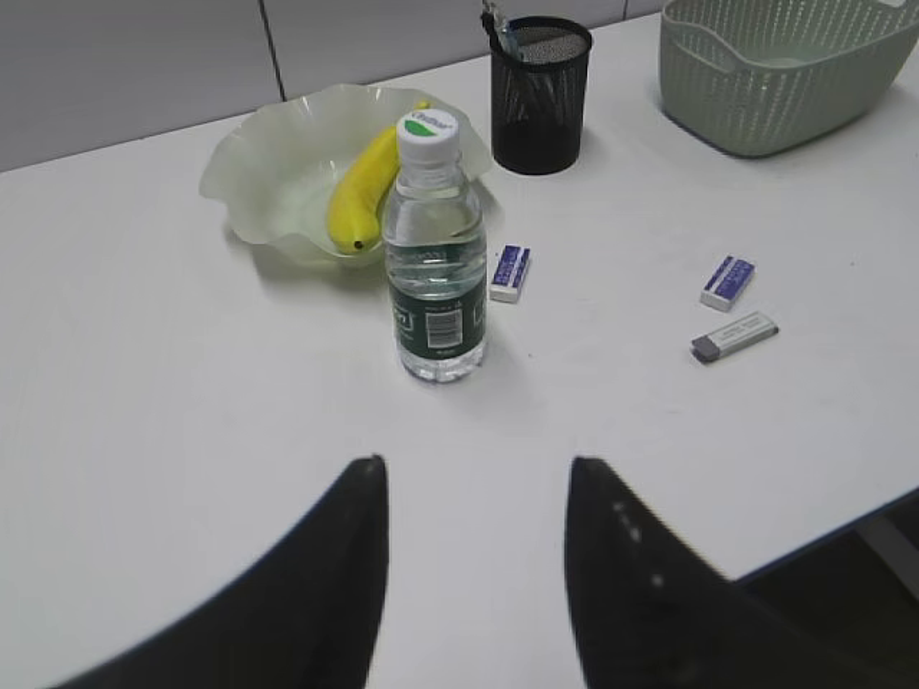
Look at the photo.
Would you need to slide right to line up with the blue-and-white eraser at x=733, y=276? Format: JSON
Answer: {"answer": true}
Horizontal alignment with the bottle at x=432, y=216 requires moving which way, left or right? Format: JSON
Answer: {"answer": "left"}
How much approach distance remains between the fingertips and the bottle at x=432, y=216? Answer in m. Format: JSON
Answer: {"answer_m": 0.249}
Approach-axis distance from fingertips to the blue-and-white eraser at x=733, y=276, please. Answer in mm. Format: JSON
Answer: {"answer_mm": 365}
